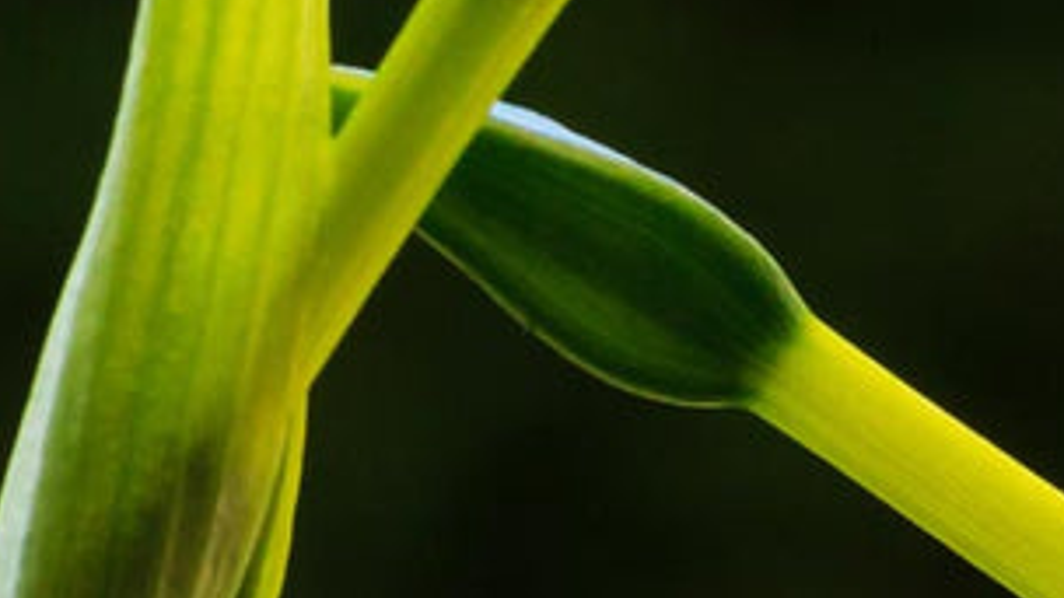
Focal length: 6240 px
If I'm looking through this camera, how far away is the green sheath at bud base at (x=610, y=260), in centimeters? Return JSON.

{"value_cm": 15.5}

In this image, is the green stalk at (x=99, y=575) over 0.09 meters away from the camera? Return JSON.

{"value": true}

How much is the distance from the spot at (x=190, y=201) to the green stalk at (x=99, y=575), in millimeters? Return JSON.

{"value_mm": 9}

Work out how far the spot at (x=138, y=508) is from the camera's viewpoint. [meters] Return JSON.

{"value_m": 0.144}

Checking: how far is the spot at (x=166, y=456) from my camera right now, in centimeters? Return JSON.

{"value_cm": 14.4}

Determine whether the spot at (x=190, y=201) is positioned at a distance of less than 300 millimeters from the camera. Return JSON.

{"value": true}

